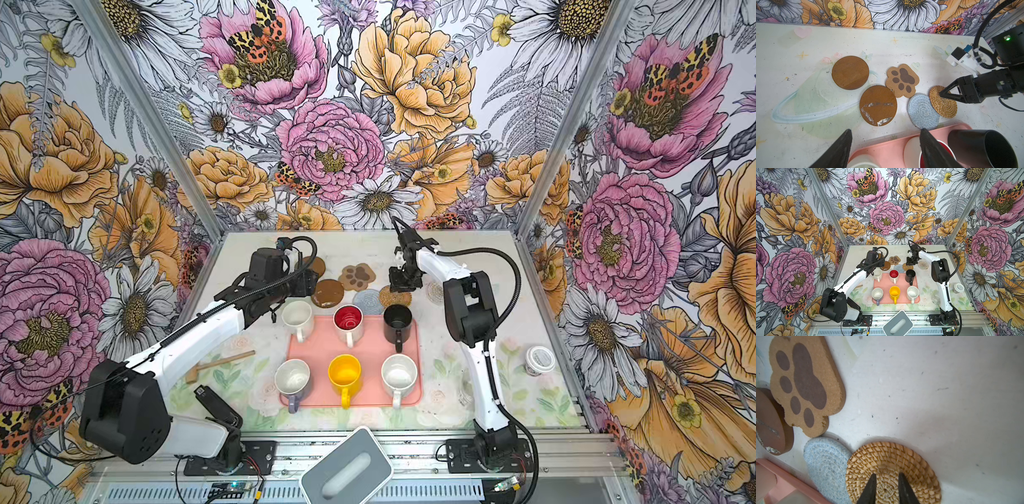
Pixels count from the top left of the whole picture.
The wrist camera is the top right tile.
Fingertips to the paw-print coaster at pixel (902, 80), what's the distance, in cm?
Approximately 24.3 centimeters.
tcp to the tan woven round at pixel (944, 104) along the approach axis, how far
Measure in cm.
Estimated 18.7 centimeters.
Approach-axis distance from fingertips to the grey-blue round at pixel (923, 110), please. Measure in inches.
Approximately 6.5 inches.
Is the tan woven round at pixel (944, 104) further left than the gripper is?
No
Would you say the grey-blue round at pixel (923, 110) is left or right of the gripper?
I'd say right.
